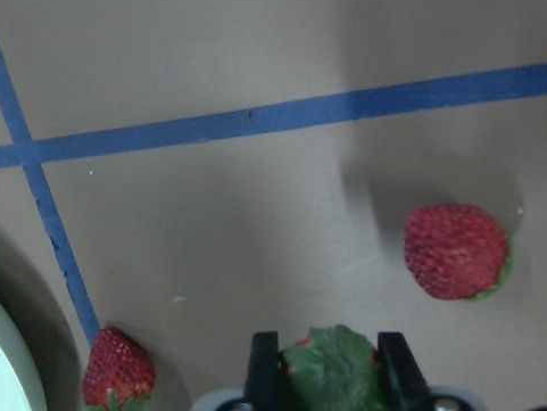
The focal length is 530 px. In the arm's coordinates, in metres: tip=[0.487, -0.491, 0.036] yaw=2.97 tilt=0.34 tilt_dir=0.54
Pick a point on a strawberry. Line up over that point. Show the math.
Strawberry: pixel (118, 384)
Spot straight below the gripper: (351, 289)
Error right in the picture ~ -0.092 m
Error up in the picture ~ -0.043 m
Picture right, in the arm's axes = (cos(yaw), sin(yaw)) = (cos(2.97), sin(2.97)) = (-0.985, 0.171)
Picture up, in the arm's axes = (-sin(yaw), cos(yaw)) = (-0.171, -0.985)
Move = error right * picture right + error up * picture up = -0.092 * (-0.985, 0.171) + (-0.043) * (-0.171, -0.985) = (0.098, 0.027) m
Target = tip + move = (0.487, -0.491) + (0.098, 0.027) = (0.585, -0.464) m
Length of the move = sqrt(0.098**2 + 0.027**2) = 0.102 m
Already lined up (within 0.02 m)? 0.102 >= 0.02, so no
